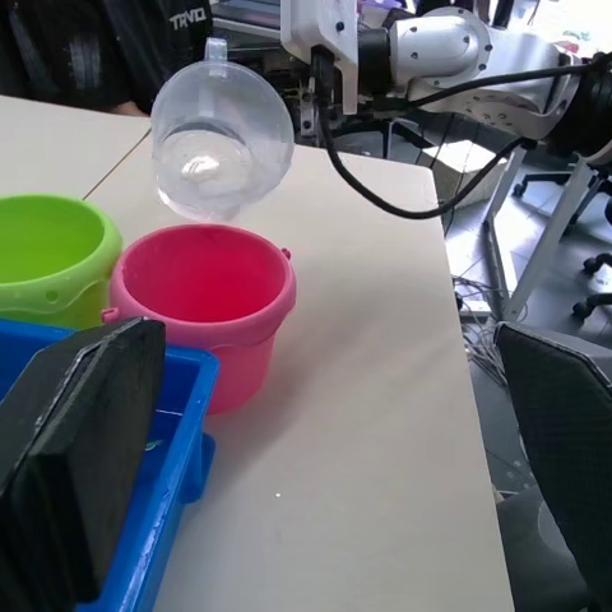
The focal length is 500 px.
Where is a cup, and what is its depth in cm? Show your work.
Pixel: (221, 121)
Endpoints: (162, 89), (267, 193)
Span in the image = √((267 - 162)² + (193 - 89)²) = 148 px
True span ≈ 8.3 cm
Distance from the camera = focal length · true span / span in the image = 500 · 8.3 / 148 = 28.0 cm
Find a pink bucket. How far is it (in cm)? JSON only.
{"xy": [161, 270], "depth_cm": 31.0}
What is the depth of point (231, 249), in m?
0.32
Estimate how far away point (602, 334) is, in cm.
139.3
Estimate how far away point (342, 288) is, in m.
0.42
